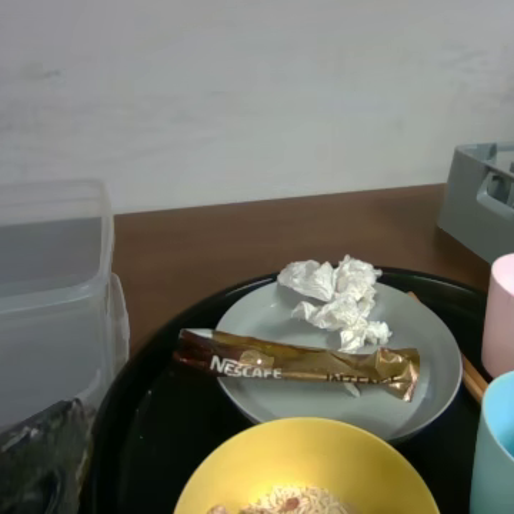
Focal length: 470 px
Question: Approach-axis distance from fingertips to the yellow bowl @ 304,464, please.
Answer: 4.4 in

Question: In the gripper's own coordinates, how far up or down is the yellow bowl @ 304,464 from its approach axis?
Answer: down: 5.8 in

